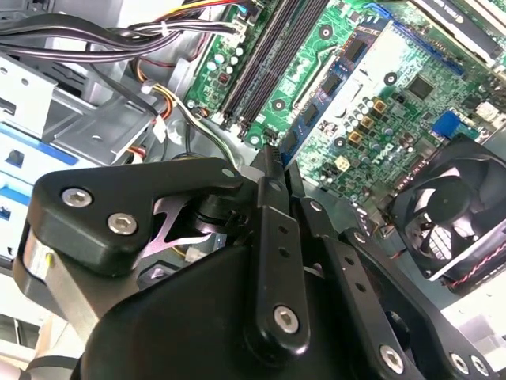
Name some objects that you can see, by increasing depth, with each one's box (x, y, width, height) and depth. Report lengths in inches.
black cable bundle: [0, 13, 236, 50], 8.8 in
black cooling fan: [391, 135, 115, 149], 9.2 in
green motherboard: [186, 0, 311, 211], 12.4 in

